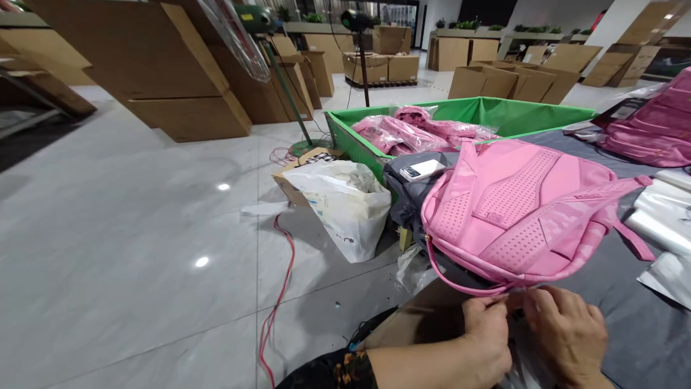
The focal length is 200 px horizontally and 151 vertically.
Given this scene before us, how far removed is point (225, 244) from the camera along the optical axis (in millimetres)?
1419

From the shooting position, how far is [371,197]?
79.1 cm

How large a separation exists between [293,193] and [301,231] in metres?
0.334

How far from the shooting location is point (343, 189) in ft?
2.584

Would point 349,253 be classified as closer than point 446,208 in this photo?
No

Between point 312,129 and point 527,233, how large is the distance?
2171mm

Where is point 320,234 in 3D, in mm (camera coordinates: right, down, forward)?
(-140, 329, 1327)

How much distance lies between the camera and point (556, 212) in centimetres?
28.6

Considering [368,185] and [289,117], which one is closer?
[368,185]

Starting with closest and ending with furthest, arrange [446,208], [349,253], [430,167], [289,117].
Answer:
[446,208]
[430,167]
[349,253]
[289,117]

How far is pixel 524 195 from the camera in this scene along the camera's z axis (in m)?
0.370

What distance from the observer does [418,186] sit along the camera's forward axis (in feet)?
1.830

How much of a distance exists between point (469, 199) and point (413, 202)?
20.2cm

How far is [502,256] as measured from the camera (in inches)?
10.59

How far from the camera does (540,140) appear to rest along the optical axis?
698 millimetres

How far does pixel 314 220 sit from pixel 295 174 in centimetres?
64.2

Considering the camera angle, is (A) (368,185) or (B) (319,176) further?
(A) (368,185)

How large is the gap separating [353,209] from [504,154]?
61.2 cm

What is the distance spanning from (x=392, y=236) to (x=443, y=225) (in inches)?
35.37

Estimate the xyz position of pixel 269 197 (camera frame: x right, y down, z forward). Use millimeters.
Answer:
(-542, 29, 1677)

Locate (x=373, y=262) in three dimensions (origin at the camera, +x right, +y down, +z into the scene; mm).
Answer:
(153, 486, 1100)

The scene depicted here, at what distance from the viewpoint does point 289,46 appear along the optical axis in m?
3.741

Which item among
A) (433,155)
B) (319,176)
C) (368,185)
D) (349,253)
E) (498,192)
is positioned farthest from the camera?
(349,253)
